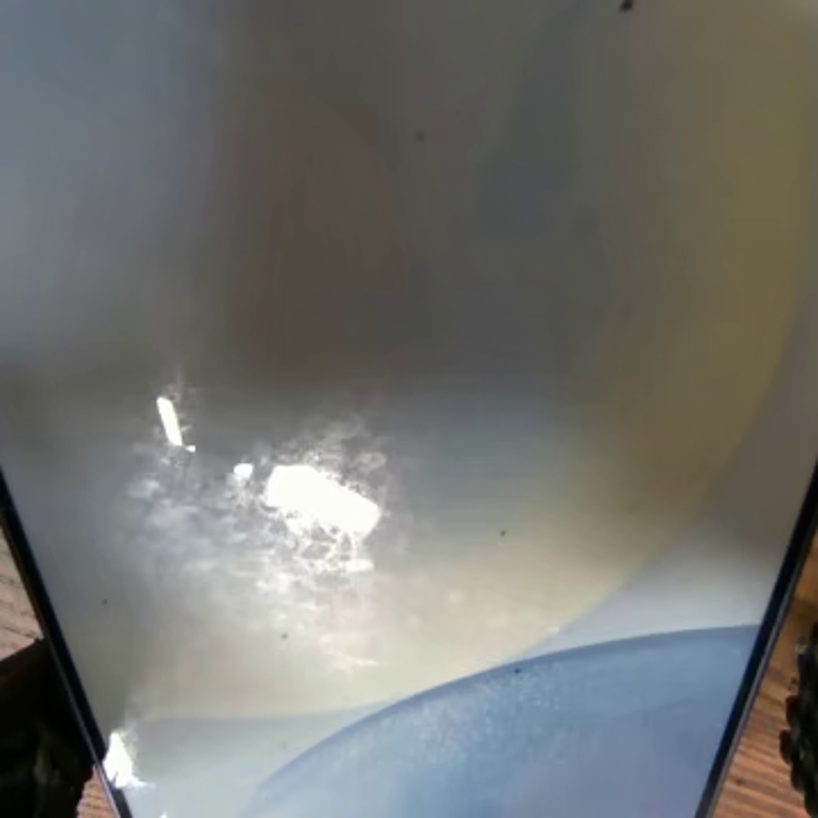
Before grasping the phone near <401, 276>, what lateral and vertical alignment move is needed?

3 mm to the left and 55 mm up.

